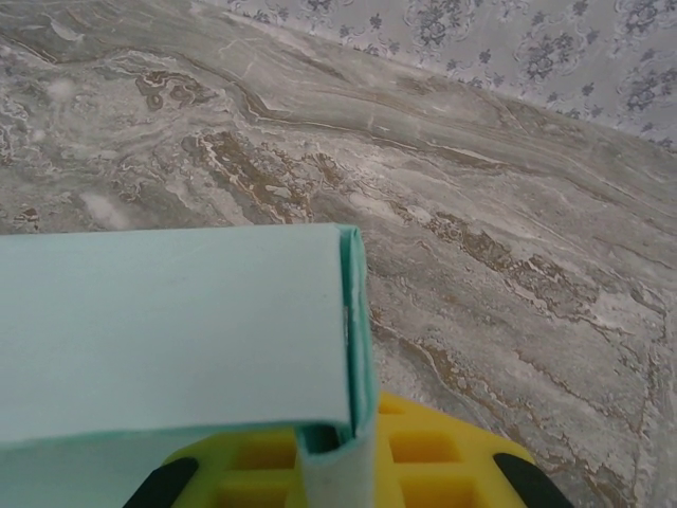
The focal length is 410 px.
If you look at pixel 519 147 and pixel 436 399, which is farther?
pixel 519 147

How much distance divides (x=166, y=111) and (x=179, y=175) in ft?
0.202

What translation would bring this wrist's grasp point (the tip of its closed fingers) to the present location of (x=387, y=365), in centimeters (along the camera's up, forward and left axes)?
(-2.0, 11.3, -2.3)

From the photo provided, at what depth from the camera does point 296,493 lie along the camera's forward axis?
56 mm

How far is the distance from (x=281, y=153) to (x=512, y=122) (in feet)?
0.752

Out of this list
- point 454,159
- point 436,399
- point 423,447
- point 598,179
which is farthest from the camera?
point 598,179

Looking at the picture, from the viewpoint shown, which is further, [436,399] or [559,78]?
[559,78]

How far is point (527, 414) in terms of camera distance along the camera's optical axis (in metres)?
0.208

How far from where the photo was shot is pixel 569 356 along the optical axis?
23.6 centimetres

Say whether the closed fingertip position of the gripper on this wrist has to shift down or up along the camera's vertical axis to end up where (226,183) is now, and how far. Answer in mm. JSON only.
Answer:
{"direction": "up", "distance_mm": 79}

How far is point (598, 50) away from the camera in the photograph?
397mm

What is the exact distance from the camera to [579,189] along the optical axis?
340 millimetres

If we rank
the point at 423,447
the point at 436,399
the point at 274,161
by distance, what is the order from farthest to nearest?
the point at 274,161 > the point at 436,399 > the point at 423,447

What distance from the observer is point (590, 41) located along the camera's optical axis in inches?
15.42

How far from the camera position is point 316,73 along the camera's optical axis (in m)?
0.350

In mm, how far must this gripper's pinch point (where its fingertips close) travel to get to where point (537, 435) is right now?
155

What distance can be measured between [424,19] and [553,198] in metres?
0.213

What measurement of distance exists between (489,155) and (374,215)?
13.6 cm

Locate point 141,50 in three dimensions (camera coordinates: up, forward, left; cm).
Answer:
(15.6, 31.2, 15.2)

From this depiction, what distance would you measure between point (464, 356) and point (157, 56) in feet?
0.998

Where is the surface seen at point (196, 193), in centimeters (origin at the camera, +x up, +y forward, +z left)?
(3.6, 24.2, 8.4)

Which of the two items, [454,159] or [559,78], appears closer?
[454,159]

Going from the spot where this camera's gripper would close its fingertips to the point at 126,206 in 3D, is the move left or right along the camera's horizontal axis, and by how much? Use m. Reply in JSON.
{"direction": "left", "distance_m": 0.118}

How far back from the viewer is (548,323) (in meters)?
0.247

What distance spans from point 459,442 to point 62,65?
1.117 ft

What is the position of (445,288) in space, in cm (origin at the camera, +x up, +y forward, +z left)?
(-2.0, 24.4, -6.3)

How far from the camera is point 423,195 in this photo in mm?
289
